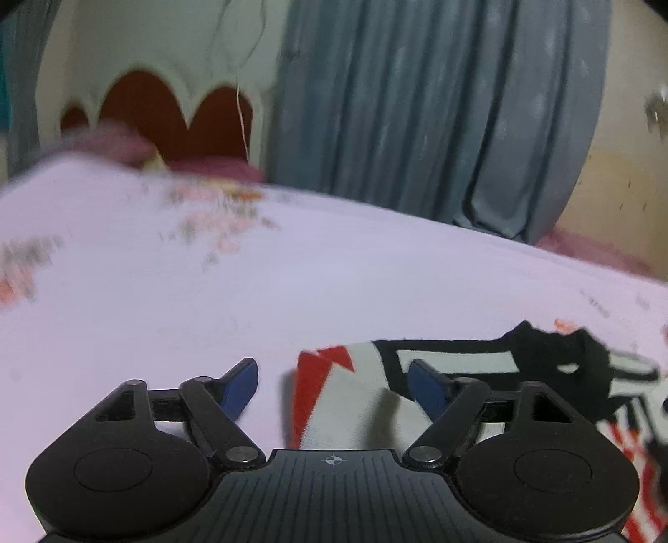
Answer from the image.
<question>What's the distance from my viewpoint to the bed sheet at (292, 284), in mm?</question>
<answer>Roughly 250 mm.</answer>
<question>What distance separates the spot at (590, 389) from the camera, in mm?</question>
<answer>Somewhere near 198 mm.</answer>
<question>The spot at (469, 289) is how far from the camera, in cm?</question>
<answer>Estimated at 29.4 cm.</answer>
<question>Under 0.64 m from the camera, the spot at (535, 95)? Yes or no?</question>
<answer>no</answer>
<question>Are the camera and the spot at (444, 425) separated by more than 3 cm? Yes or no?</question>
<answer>yes</answer>
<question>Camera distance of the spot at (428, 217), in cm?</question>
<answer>144.6 cm.</answer>
